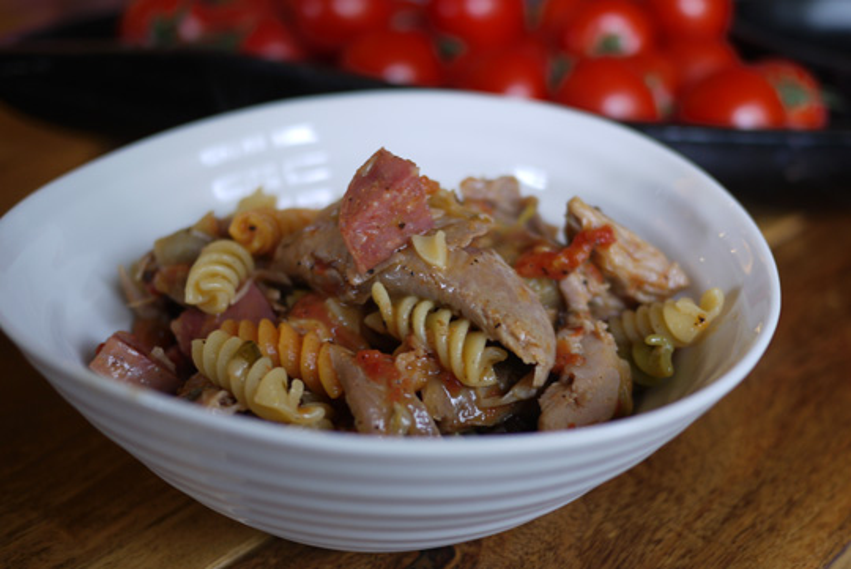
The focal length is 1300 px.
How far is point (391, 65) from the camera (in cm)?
46.9
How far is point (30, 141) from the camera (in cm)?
45.3
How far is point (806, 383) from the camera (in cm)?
34.6
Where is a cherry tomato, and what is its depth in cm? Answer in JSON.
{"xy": [733, 101], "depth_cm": 45.1}
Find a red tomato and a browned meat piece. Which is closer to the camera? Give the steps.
Red tomato: pixel (607, 90), depth ≈ 44.8 cm
Browned meat piece: pixel (446, 287), depth ≈ 28.6 cm
Compare the depths: 28.6 < 44.8
Answer: browned meat piece
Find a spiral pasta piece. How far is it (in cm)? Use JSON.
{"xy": [256, 380], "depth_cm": 27.1}
